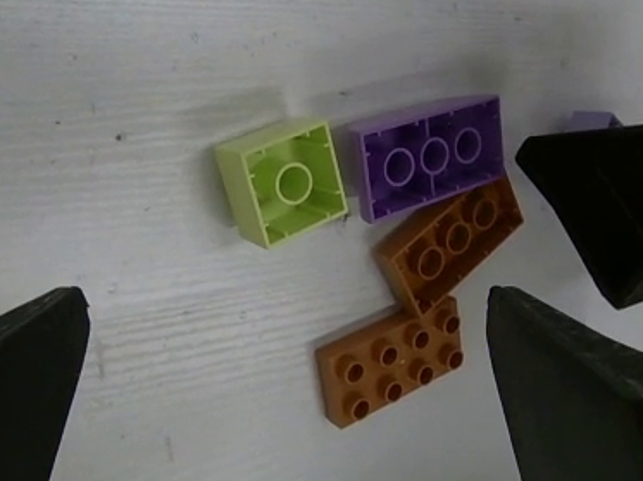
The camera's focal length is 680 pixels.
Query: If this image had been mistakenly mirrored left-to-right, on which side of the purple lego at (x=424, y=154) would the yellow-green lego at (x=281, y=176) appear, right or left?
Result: Right.
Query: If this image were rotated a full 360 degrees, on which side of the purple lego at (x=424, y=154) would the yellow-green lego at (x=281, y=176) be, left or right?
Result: Left.
